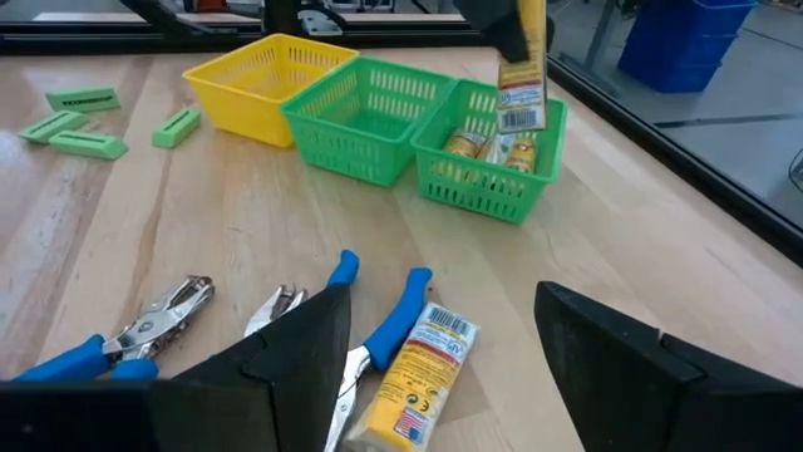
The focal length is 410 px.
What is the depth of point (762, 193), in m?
1.963
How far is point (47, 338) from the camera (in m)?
0.233
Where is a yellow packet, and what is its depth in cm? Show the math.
Pixel: (394, 426)
Opposite edges: (388, 372), (443, 405)
Apparent span = √((443 − 388)² + (405 − 372)²) = 64 px
Real span ≈ 3.2 cm
Depth = focal length × real span ÷ apparent span = 410 × 3.2 ÷ 64 = 20.5 cm
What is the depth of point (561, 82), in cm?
57.8
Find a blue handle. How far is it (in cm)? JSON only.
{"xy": [383, 344], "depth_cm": 22.5}
